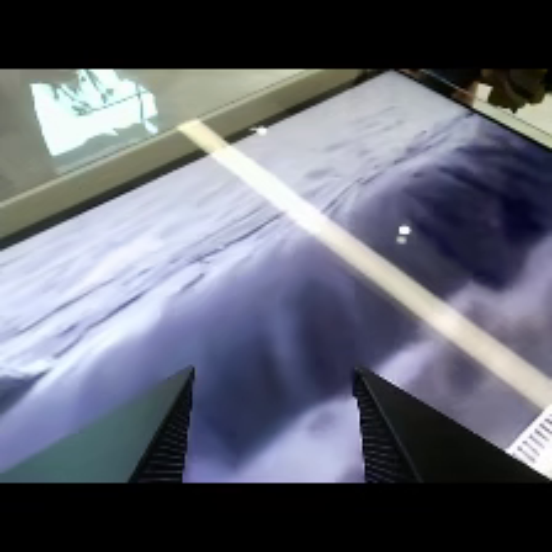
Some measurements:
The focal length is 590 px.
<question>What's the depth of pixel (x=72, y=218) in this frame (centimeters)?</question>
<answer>Estimated at 82.0 cm.</answer>
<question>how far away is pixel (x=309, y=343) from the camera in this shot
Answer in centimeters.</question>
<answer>The camera is 65.7 cm from pixel (x=309, y=343).</answer>
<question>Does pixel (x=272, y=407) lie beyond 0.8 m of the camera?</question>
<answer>No.</answer>
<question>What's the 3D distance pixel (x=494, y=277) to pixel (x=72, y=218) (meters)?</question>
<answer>0.558 m or so.</answer>
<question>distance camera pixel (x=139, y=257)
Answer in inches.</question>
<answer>30.1 in, roughly.</answer>
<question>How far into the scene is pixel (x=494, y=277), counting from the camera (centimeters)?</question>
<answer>Roughly 71.6 cm from the viewpoint.</answer>
